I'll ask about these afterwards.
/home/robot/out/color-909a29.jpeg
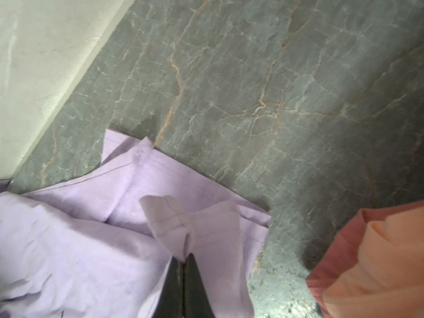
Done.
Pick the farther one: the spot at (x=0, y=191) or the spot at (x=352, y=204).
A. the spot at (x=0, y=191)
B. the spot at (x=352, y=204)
A.
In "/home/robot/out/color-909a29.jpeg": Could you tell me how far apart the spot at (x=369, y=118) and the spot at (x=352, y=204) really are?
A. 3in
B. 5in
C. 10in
A.
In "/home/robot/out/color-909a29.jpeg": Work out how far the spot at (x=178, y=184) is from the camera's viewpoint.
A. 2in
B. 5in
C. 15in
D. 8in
D.
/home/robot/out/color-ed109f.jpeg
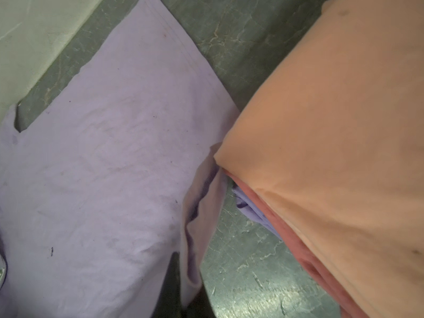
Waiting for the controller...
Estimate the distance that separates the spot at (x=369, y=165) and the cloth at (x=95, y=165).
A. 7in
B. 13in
B.
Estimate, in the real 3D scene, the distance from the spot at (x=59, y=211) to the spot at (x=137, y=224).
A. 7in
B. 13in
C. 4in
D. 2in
A.
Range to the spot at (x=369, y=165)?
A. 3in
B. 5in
B.
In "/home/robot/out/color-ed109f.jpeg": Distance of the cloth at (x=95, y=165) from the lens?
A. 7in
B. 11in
B.
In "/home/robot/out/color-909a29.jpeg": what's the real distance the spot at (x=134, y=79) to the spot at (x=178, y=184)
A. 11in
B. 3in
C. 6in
C.
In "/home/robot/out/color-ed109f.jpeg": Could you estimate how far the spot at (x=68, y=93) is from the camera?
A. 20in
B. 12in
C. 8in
B.
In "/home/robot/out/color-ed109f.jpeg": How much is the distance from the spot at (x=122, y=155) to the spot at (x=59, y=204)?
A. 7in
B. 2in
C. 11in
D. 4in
A.
